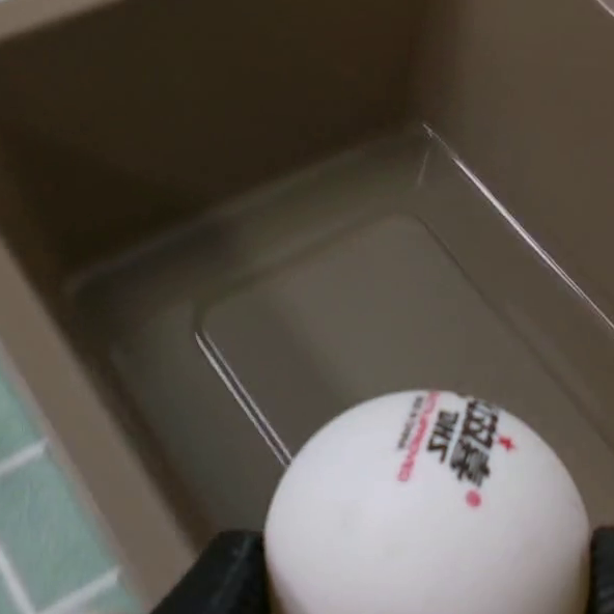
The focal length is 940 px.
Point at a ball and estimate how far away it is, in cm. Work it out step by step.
Position in the image: (427, 528)
Edges: (266, 551), (587, 551)
Apparent size = 587 - 266 = 321 px
True size ~ 3.7 cm
Distance = focal length * true size / apparent size = 940 * 3.7 / 321 = 10.8 cm
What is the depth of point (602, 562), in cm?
10.6
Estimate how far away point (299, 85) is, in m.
0.336
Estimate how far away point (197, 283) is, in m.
0.329
